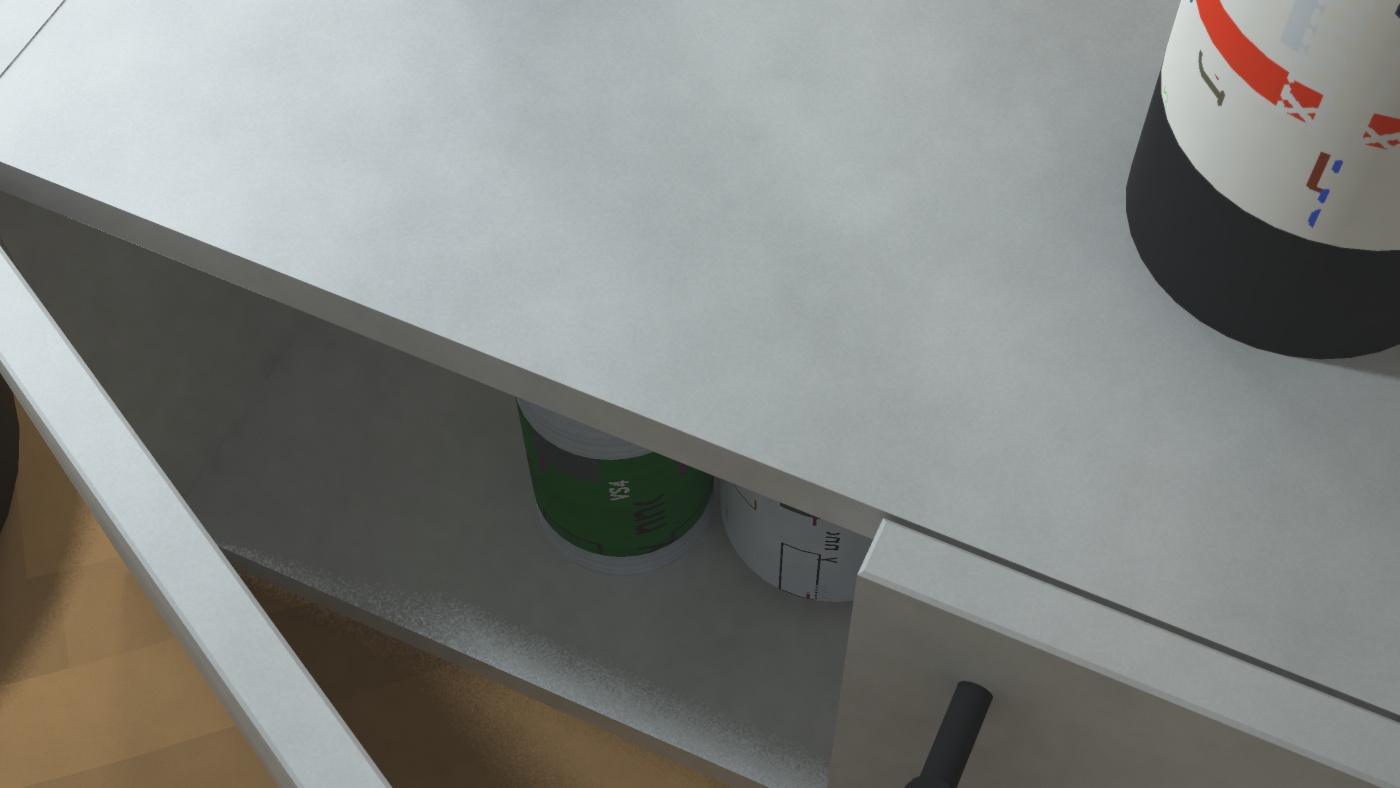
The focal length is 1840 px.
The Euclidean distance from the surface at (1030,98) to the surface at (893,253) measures 0.056 metres.
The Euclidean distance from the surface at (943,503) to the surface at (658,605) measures 0.218 metres.
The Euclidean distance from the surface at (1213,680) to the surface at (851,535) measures 0.187 metres.
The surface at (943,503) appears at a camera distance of 0.374 metres.
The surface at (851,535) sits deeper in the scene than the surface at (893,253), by 0.126 metres.
